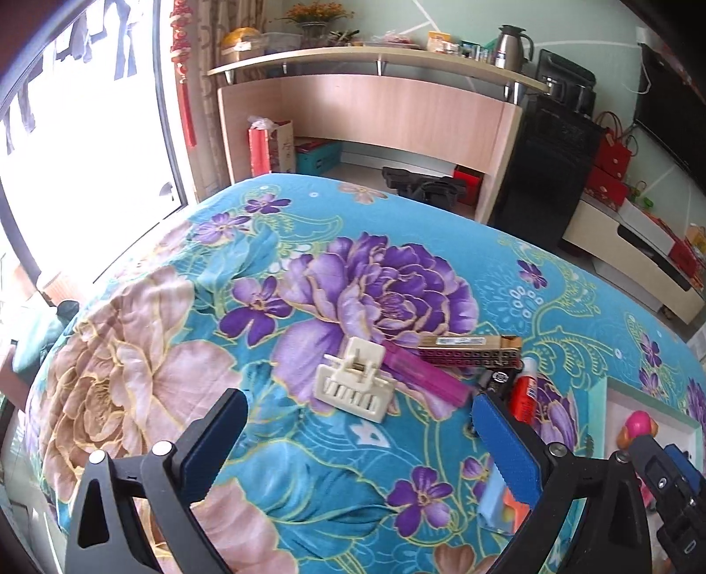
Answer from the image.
the depth at the point at (309,328), in metres? Roughly is fine. -> 0.22 m
Which sits further from the lens, the point at (463,300) or the point at (200,150)? -> The point at (200,150)
Camera-to-point at (245,525) range, in metres? Roughly is fine. -> 0.12 m
Estimate how far from the lens the point at (323,159) is. (Unit: metres) Roughly is fine. -> 1.37 m
How far back from the lens is the point at (333,418), in metres? Roughly is fine. -> 0.18 m
how far away is the point at (441,507) from the camera in this shot
(Unit: metres) Roughly is fine. -> 0.14 m
So how far is the point at (309,328) from the point at (323,159), in metres? Roughly is fine. -> 1.46 m
Can you estimate how far the point at (200,150) is from the point at (245,525), in metres? Roughly is fine. -> 1.49 m
